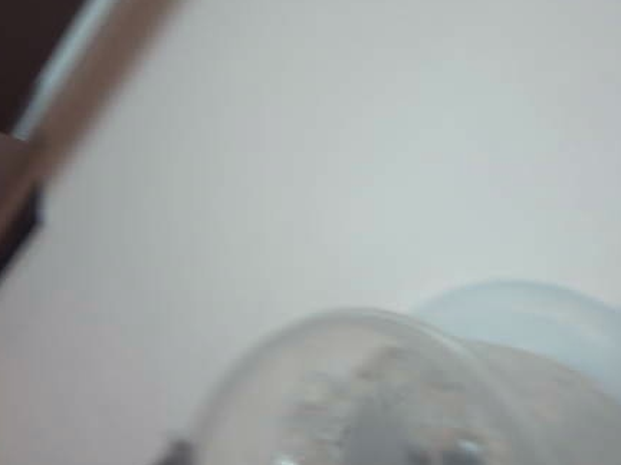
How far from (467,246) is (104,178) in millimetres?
362

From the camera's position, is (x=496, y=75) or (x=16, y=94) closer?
(x=496, y=75)

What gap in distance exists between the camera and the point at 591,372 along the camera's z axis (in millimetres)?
200

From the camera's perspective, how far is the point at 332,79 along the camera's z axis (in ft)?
1.083

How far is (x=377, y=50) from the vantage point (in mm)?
308

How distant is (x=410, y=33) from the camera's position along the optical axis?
29.3cm

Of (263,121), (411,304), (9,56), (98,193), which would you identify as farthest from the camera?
(9,56)

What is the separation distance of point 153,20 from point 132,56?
35mm

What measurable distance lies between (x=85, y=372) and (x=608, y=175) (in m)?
0.390

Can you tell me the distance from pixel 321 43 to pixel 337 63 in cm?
2.1

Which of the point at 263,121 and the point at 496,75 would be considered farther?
the point at 263,121

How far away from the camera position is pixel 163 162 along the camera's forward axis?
0.456 meters

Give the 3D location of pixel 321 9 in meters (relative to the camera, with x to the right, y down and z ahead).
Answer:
(0.006, -0.122, 0.350)

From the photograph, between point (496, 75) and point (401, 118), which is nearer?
point (496, 75)

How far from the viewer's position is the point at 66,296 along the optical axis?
1.750 ft

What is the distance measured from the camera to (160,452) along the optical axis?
382 mm

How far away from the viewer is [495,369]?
8.50 inches

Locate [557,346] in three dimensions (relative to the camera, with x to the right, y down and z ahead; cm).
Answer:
(8.0, 3.7, 21.0)

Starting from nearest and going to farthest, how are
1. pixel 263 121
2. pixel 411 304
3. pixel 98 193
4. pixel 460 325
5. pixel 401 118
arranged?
1. pixel 460 325
2. pixel 411 304
3. pixel 401 118
4. pixel 263 121
5. pixel 98 193

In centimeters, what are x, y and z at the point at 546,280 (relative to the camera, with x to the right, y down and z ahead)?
(8.0, 1.6, 21.7)

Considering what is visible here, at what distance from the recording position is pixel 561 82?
22.7 cm

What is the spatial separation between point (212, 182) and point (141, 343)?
0.113 m

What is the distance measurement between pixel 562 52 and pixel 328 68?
13.6 centimetres
